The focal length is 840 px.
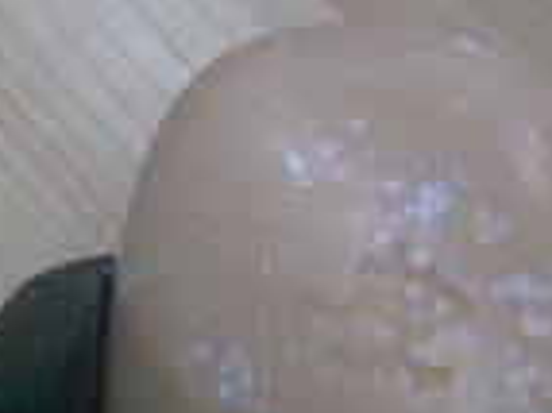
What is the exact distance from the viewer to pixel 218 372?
0.231 ft

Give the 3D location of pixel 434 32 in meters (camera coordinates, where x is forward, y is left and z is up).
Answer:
(0.087, -0.016, 0.018)

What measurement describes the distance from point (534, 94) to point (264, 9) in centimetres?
9.2

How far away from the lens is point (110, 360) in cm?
8.0

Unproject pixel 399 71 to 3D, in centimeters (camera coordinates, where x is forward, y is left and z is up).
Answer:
(8.0, -1.2, 1.3)

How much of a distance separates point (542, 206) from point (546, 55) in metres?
0.098

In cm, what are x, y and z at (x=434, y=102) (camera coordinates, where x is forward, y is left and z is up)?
(7.8, -1.5, 0.9)

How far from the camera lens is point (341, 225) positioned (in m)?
0.073

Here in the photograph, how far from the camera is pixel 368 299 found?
0.071 metres

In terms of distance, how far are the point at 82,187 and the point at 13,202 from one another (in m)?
0.013

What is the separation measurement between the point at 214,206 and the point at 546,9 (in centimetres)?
11.5

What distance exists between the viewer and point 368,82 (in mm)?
79

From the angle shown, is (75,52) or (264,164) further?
(75,52)

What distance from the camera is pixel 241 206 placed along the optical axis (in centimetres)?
7.5

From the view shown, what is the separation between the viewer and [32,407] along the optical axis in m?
0.065

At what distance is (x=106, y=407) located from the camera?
7.8 cm

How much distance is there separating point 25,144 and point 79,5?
1.19 inches

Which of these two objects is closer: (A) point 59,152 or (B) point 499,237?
(B) point 499,237

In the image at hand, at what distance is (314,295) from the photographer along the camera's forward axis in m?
0.071

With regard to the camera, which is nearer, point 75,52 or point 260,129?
point 260,129

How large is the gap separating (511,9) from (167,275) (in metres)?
0.116
